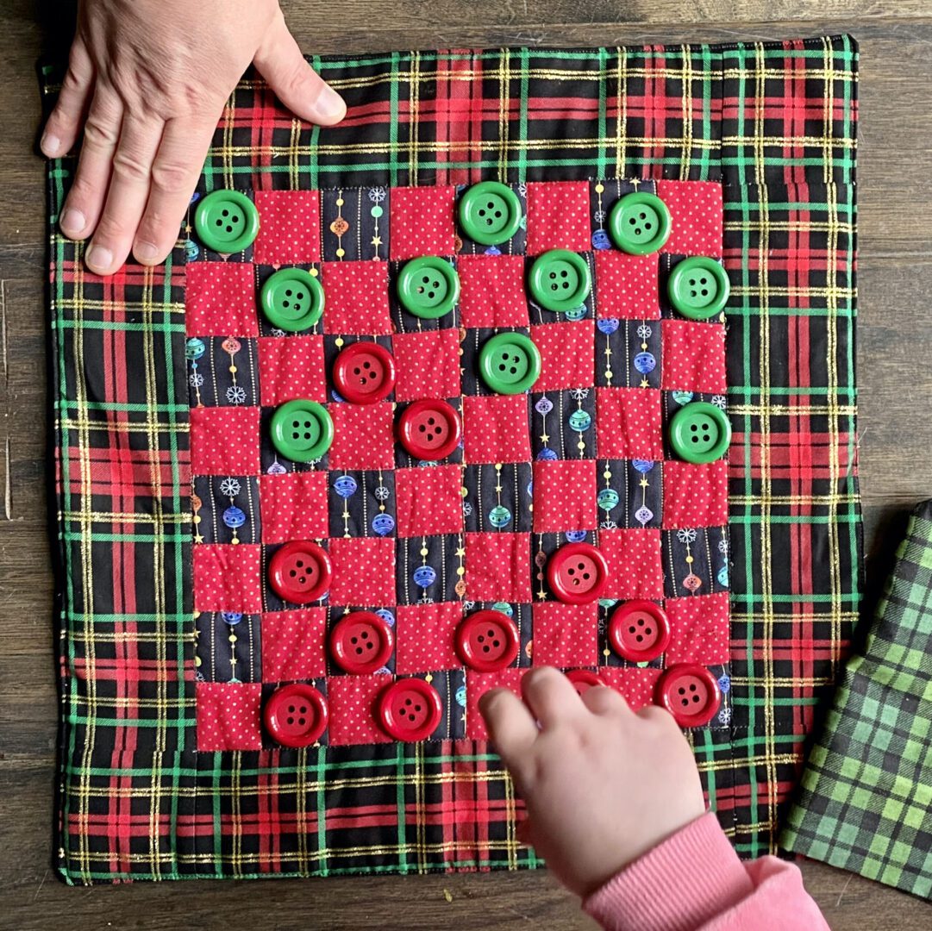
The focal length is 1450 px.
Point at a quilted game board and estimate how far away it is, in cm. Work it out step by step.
Position in the image: (458, 456)
Edge pixels: (59, 853), (849, 90)
Size in pixels = sqrt((849 - 59)**2 + (853 - 90)**2) = 1098 px
Actual size ~ 59.0 cm
Distance = focal length * actual size / size in pixels = 1450 * 59.0 / 1098 = 77.9 cm
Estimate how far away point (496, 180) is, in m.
0.779
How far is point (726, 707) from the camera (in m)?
0.780
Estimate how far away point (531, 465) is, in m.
0.778
